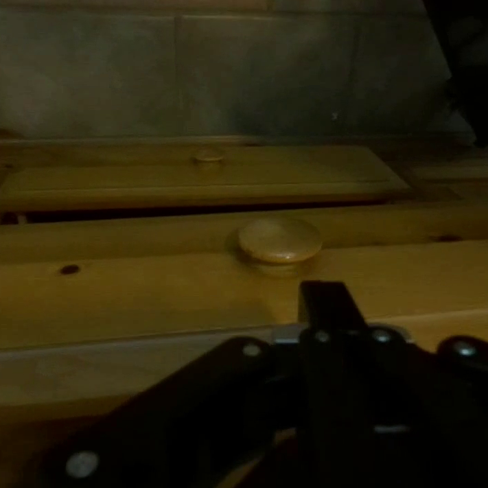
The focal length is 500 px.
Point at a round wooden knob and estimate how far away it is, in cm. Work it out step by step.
Pixel: (279, 241)
Opposite edges: (238, 241), (321, 241)
Span in pixels = 321 - 238 = 83 px
Actual span: about 4.3 cm
Depth = focal length * actual span / span in pixels = 500 * 4.3 / 83 = 25.9 cm
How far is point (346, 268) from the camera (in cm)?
26.3
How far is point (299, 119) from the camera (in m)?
0.93
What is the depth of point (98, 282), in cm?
25.4
